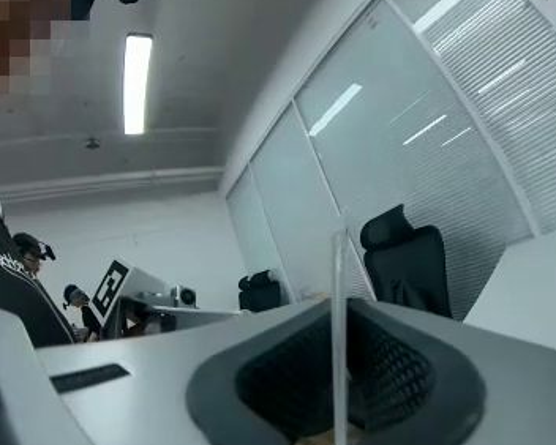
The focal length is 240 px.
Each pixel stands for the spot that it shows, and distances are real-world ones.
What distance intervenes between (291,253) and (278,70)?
183.9cm

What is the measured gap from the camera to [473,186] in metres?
0.87

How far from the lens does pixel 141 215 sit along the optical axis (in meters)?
3.65

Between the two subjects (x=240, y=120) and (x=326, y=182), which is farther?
(x=240, y=120)

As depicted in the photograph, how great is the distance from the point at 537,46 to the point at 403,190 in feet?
3.34

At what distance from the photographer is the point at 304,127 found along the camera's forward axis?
75.64 inches

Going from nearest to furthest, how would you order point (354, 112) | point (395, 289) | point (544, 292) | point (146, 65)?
1. point (544, 292)
2. point (395, 289)
3. point (354, 112)
4. point (146, 65)

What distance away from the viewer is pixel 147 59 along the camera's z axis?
1707 mm

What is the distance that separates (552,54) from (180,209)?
4.35m

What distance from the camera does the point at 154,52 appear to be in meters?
2.44

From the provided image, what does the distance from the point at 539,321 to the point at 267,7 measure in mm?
3195

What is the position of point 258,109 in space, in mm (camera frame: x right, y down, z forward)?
(-265, -1237, 2530)

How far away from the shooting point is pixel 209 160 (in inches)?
162.77

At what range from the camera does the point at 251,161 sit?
2.91 m

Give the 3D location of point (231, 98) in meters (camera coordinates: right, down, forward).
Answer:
(-0.724, -1.698, 3.163)

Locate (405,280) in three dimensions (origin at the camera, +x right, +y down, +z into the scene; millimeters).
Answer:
(556, 279, 972)

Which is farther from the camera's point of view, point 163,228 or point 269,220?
point 163,228

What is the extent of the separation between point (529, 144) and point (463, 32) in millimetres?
655

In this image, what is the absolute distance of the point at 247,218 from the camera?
10.976 ft

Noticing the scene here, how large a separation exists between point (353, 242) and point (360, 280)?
0.961 ft

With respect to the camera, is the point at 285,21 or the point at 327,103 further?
the point at 285,21

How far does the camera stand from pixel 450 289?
1079 mm

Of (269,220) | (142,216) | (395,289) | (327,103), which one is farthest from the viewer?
(142,216)
